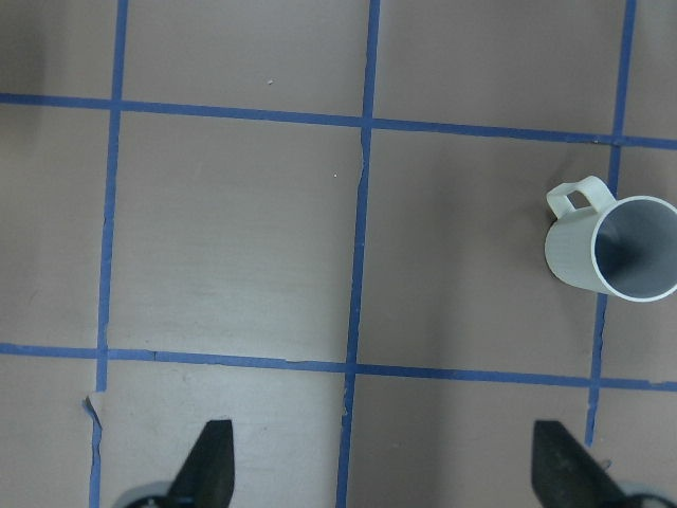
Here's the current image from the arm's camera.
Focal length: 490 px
[request] To aim at the cup, must I shift up or down in what my camera sees?
[reply] Up.
[request] If I wanted my jaws lined up with the cup, how far would I slide sideways?
[reply] 24.8 cm to the right.
[request] How far ahead, along the approach direction, is the cup from the gripper fingers?
[reply] 32.3 cm.
